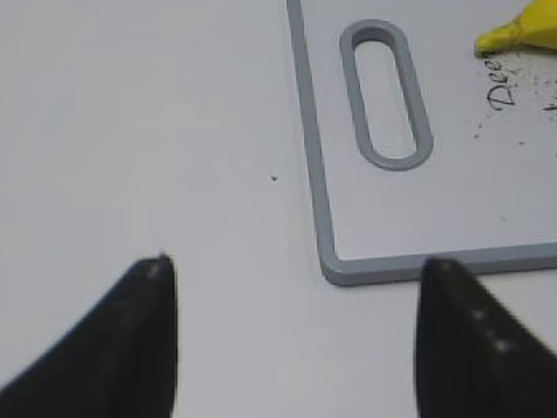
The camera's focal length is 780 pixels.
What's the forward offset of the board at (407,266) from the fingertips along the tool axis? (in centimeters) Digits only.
22.0
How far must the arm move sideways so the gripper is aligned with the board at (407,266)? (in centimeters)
5.5 right
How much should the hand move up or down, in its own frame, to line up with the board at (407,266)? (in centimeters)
12.7 down
